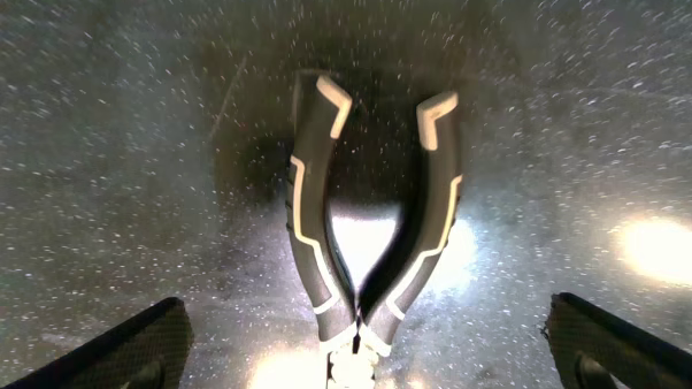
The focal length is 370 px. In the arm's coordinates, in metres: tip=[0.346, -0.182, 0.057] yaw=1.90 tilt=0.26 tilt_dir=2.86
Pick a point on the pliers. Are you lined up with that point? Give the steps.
Pliers: at (432, 219)
Going straight down, the gripper lands at: (351, 246)
Gap right in the image ≈ 0.025 m
Gap up in the image ≈ 0.016 m
Image right, in the arm's axes = (cos(yaw), sin(yaw)) = (cos(1.90), sin(1.90)) = (-0.323, 0.946)
Image up, in the arm's axes = (-sin(yaw), cos(yaw)) = (-0.946, -0.323)
Move = gap right · image right + gap up · image up = 0.025 · (-0.323, 0.946) + 0.016 · (-0.946, -0.323) = (-0.023, 0.018) m
Goal = tip + move = (0.346, -0.182) + (-0.023, 0.018) = (0.323, -0.164) m
Length of the move = √((-0.023)² + 0.018²) = 0.029 m
Lined up (within 0.02 m)? 0.029 ≥ 0.02, so no
